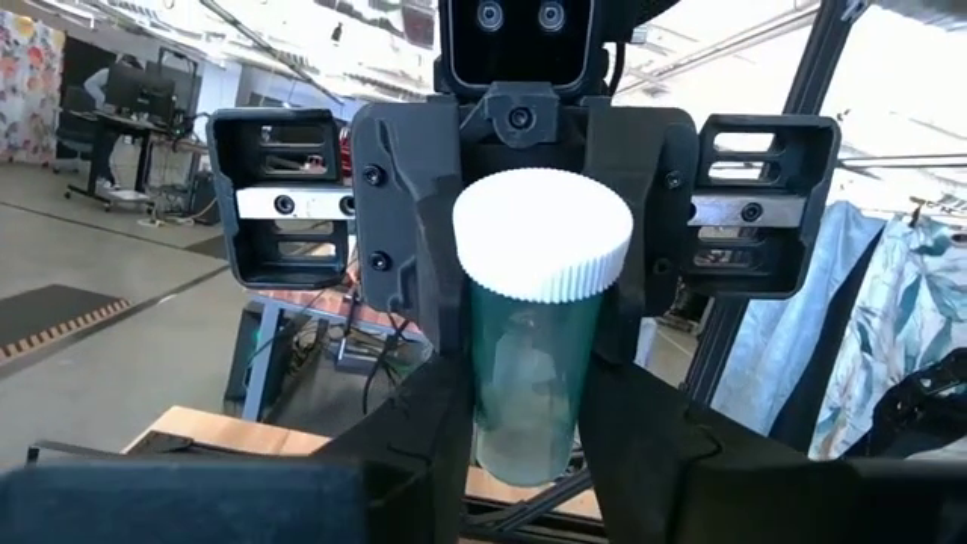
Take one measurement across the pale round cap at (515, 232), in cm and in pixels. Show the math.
Actual size ≈ 2.8 cm
Endpoints: (455, 228), (628, 242)
Apparent size = √((628 - 455)² + (242 - 228)²) = 174 px
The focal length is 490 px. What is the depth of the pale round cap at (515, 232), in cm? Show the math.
Distance from the camera = focal length · actual size / apparent size = 490 · 2.8 / 174 = 7.9 cm
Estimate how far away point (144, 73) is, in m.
4.805
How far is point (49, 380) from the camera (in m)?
2.135
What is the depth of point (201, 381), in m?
2.456
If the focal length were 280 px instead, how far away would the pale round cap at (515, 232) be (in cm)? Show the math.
Distance from the camera = focal length · actual size / apparent size = 280 · 2.8 / 174 = 4.5 cm
